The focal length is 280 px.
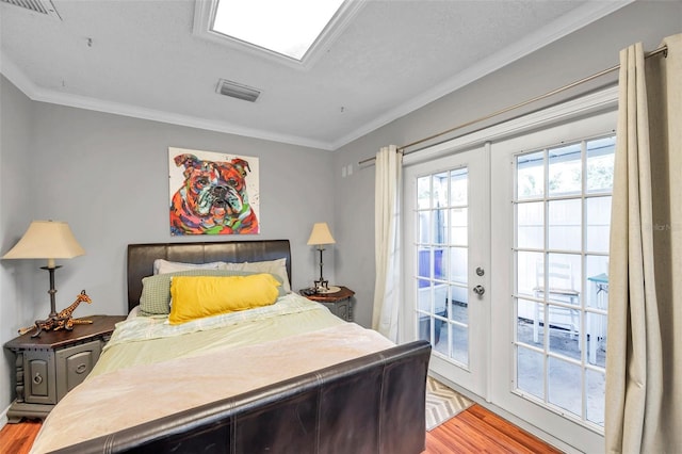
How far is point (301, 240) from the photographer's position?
361 centimetres

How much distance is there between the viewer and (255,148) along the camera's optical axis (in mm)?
3322

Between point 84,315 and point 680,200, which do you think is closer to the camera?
point 680,200

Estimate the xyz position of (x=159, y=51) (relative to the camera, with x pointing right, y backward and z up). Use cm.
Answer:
(-122, -187, 117)

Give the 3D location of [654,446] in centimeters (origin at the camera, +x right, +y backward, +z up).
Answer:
(139, -123, -97)

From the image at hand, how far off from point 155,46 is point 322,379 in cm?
223

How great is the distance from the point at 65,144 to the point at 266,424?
2968mm

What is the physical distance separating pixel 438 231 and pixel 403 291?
72cm

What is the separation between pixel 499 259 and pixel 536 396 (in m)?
0.92

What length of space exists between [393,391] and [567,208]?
1489 mm

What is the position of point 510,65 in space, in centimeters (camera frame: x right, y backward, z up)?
(115, -189, 109)

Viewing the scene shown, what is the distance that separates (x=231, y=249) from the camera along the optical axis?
10.1 feet

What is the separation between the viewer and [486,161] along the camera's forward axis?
2.07 metres

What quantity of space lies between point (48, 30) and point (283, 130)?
1976mm

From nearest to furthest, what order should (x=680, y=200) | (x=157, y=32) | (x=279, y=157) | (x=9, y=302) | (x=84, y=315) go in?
1. (x=680, y=200)
2. (x=157, y=32)
3. (x=9, y=302)
4. (x=84, y=315)
5. (x=279, y=157)

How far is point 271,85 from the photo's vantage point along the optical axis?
2.32 meters

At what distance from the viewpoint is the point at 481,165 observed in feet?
6.96

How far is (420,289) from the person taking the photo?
2.68 m

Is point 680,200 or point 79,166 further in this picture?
point 79,166

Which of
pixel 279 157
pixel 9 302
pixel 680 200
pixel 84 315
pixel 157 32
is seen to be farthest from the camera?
pixel 279 157

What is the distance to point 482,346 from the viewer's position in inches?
84.0

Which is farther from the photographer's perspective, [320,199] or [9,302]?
[320,199]

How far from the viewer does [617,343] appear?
1306 millimetres
